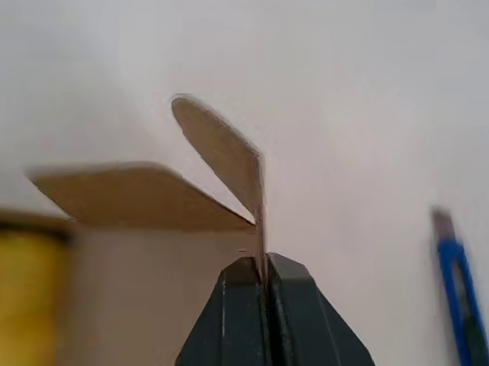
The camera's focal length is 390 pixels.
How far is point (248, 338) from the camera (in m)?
0.06
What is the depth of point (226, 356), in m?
0.06
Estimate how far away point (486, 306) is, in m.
0.19
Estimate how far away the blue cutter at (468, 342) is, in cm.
17.6
